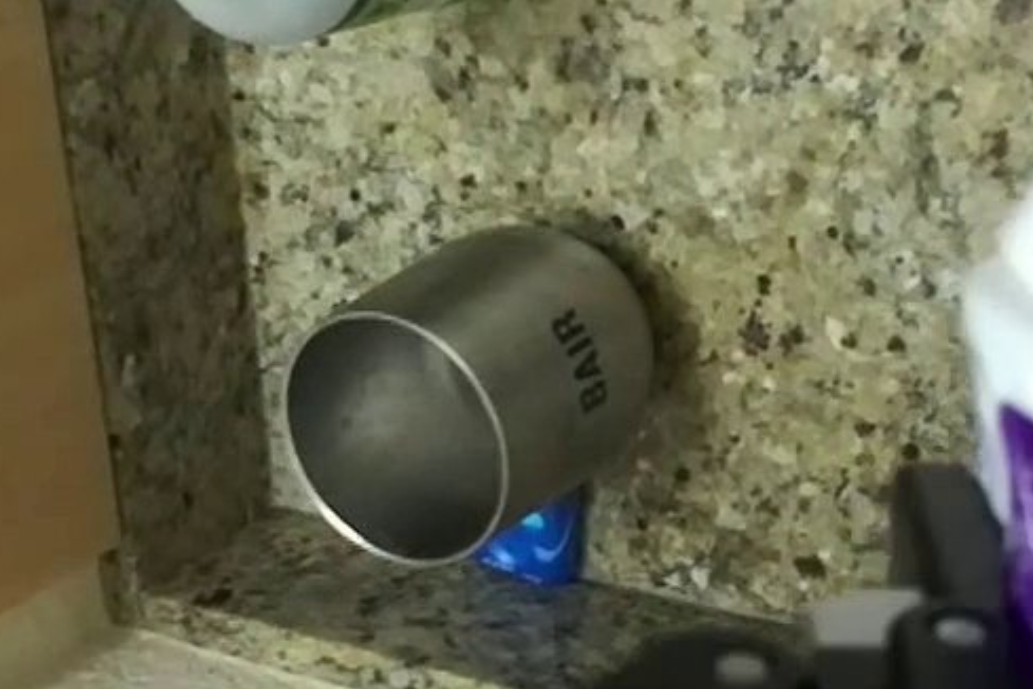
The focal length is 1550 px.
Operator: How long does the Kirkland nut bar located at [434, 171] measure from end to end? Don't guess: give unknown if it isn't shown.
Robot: unknown
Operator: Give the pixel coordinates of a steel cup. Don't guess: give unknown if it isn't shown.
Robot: [478, 387]
